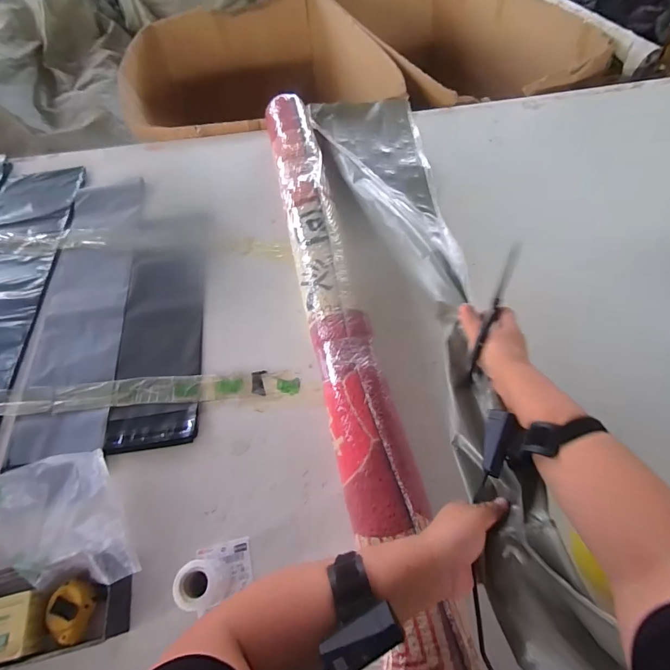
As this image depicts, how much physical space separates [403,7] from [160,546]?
88.31 inches

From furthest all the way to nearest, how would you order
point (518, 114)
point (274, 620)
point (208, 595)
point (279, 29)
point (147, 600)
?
1. point (279, 29)
2. point (518, 114)
3. point (147, 600)
4. point (208, 595)
5. point (274, 620)

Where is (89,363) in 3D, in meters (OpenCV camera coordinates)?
(-0.442, 0.051, 0.682)

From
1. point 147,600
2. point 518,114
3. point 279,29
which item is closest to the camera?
point 147,600

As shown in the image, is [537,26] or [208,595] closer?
[208,595]

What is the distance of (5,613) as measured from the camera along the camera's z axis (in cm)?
47.8

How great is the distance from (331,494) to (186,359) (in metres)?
0.349

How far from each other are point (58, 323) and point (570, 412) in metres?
0.865

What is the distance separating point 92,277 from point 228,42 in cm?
129.9

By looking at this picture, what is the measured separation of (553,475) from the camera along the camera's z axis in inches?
14.57

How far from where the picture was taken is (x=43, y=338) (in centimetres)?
72.9

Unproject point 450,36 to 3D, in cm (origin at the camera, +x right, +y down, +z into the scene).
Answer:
(52.8, -136.3, 173.0)

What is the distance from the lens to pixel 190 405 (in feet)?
2.111

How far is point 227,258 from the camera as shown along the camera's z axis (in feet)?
2.545

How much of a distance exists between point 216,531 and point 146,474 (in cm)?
13.9

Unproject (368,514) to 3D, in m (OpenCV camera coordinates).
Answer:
(0.042, 0.226, 0.475)

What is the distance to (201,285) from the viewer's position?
74.6 cm

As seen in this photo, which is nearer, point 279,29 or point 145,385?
point 145,385

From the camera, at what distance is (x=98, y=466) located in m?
0.578

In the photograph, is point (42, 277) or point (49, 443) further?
point (42, 277)

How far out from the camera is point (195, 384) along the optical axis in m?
0.663

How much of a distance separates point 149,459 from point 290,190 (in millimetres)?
567

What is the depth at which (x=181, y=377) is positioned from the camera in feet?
2.198
